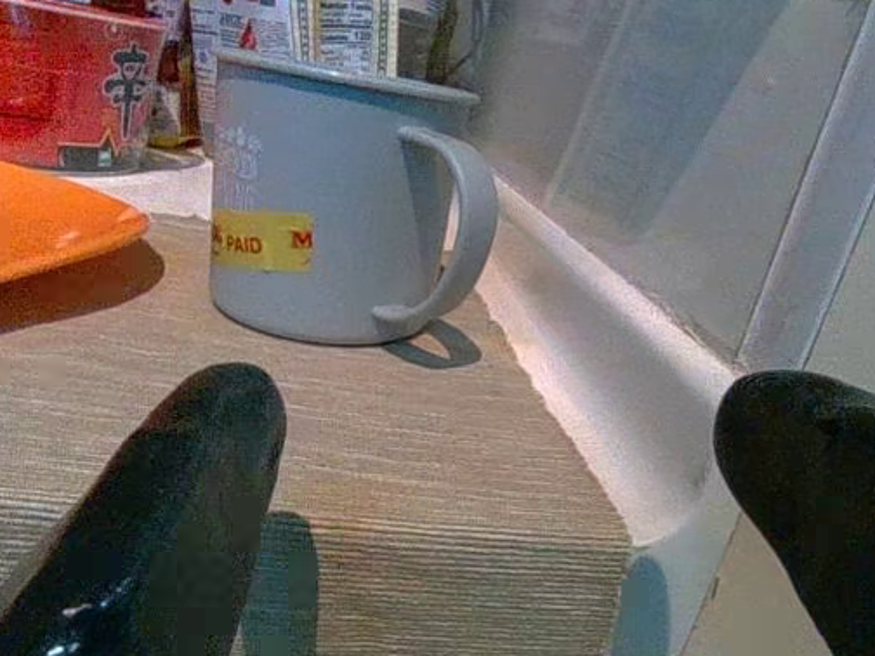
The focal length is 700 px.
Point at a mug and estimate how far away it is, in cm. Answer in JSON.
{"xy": [337, 165], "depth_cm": 19.9}
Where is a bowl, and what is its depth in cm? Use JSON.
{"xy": [35, 80], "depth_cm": 35.7}
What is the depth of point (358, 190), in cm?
20.3
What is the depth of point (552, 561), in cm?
15.1
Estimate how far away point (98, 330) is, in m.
0.203
